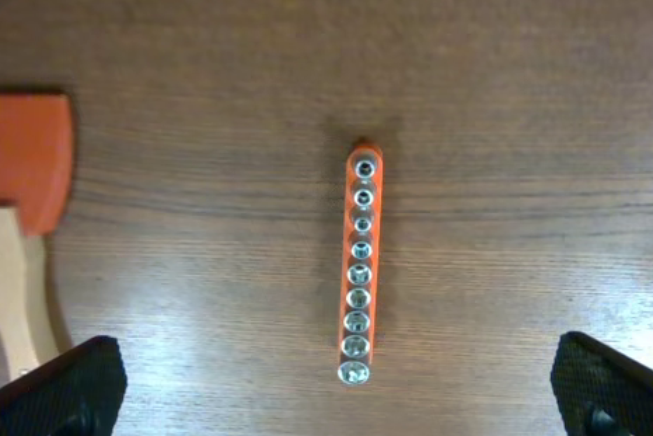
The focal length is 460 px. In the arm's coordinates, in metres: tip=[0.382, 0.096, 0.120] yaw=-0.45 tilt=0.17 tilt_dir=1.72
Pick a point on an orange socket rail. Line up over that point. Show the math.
Orange socket rail: at (363, 187)
Where the gripper would land: (364, 197)
Offset right in the picture ≈ 0.000 m
Offset up in the picture ≈ 0.004 m
Picture right, in the arm's axes = (cos(yaw), sin(yaw)) = (cos(-0.45), sin(-0.45)) = (0.900, -0.435)
Picture up, in the arm's axes = (-sin(yaw), cos(yaw)) = (0.435, 0.900)
Move = offset right × picture right + offset up × picture up = 0.000 × (0.900, -0.435) + 0.004 × (0.435, 0.900) = (0.002, 0.004) m
Target = tip + move = (0.382, 0.096) + (0.002, 0.004) = (0.384, 0.100) m
Distance to move = √(0.002² + 0.004²) = 0.004 m
Already lined up (within 0.02 m)? 0.004 < 0.02, so yes
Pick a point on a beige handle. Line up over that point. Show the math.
Beige handle: at (2, 254)
Where the gripper would land: (364, 197)
Offset right in the picture ≈ -0.181 m
Offset up in the picture ≈ -0.037 m
Picture right, in the arm's axes = (cos(yaw), sin(yaw)) = (cos(-0.45), sin(-0.45)) = (0.900, -0.435)
Picture up, in the arm's axes = (-sin(yaw), cos(yaw)) = (0.435, 0.900)
Move = offset right × picture right + offset up × picture up = -0.181 × (0.900, -0.435) + (-0.037) × (0.435, 0.900) = (-0.179, 0.045) m
Target = tip + move = (0.382, 0.096) + (-0.179, 0.045) = (0.203, 0.141) m
Distance to move = √((-0.179)² + 0.045²) = 0.185 m
Already lined up (within 0.02 m)? 0.185 ≥ 0.02, so no
